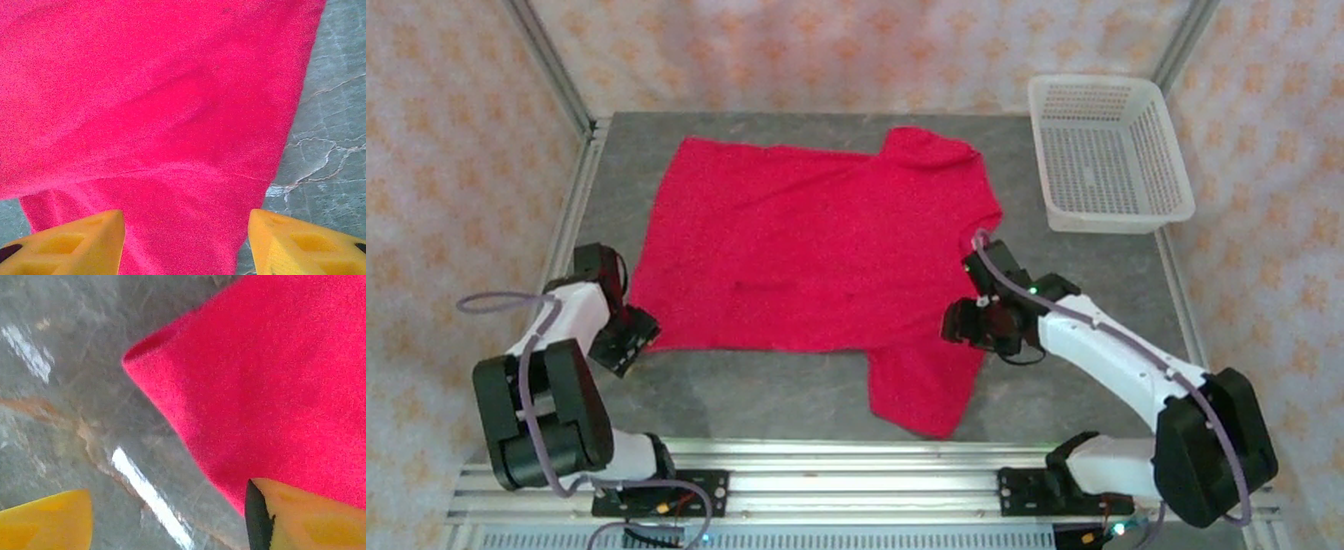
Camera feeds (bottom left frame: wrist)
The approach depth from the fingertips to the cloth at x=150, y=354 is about 16 millimeters.
